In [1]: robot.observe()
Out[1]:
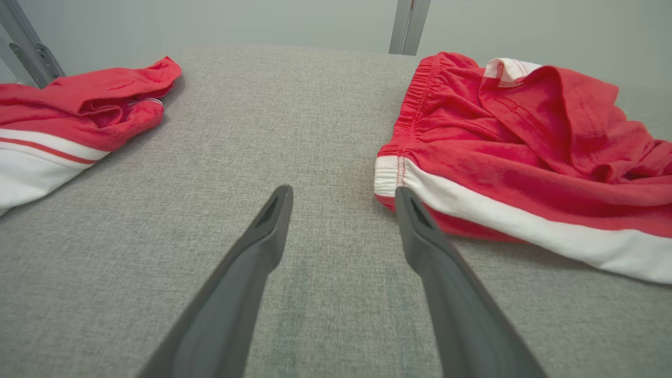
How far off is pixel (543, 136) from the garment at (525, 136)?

1.1cm

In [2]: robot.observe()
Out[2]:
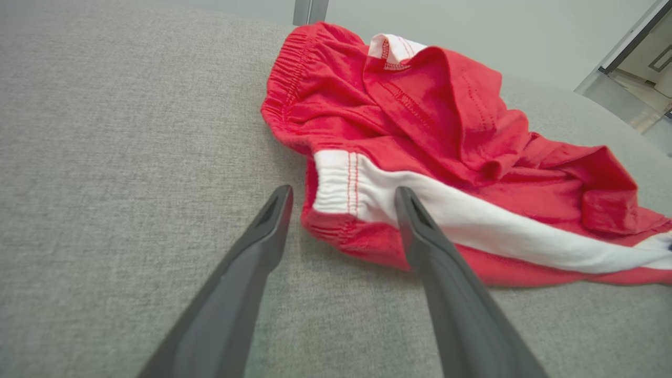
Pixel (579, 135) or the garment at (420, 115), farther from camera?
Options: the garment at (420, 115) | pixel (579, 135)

pixel (579, 135)

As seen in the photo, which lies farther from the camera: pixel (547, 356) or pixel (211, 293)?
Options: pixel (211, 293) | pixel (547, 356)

pixel (547, 356)

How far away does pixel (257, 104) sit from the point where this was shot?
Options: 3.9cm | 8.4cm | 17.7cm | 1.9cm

17.7cm

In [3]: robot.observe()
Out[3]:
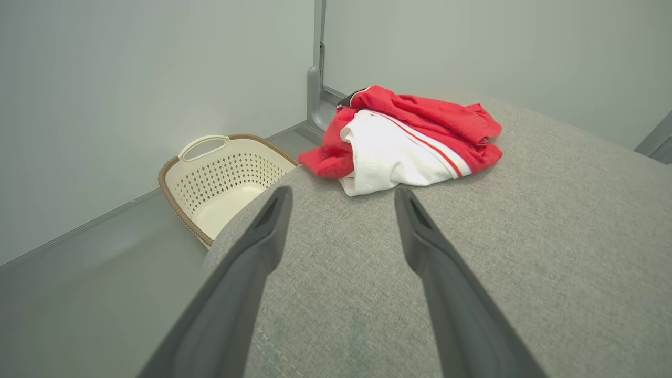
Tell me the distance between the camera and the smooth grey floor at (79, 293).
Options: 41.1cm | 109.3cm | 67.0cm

41.1cm

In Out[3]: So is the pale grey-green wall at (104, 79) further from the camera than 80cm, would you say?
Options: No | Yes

No

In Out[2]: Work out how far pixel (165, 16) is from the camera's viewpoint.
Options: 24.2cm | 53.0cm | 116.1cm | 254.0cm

24.2cm

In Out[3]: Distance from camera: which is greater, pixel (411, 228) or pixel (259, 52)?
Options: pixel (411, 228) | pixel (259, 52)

pixel (259, 52)

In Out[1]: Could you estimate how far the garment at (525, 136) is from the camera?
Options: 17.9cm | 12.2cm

17.9cm

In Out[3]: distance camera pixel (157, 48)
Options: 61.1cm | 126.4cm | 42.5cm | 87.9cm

42.5cm

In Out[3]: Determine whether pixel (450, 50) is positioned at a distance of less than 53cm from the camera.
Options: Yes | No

No

